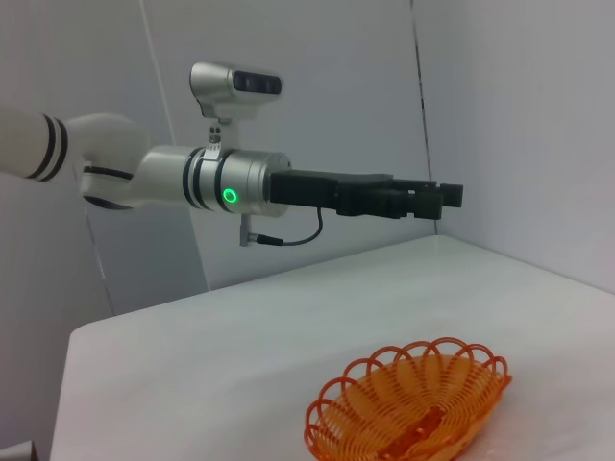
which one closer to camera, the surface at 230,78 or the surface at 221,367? The closer one is the surface at 230,78.
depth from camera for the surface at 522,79 The camera is 69.4 cm from the surface at 522,79.
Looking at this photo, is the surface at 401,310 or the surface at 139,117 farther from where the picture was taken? It's the surface at 139,117.
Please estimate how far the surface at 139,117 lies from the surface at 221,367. My estimate is 55.2 cm.
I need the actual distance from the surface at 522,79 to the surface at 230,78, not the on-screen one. About 39.0 cm, straight-line.
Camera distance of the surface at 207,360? Around 65.4 cm.
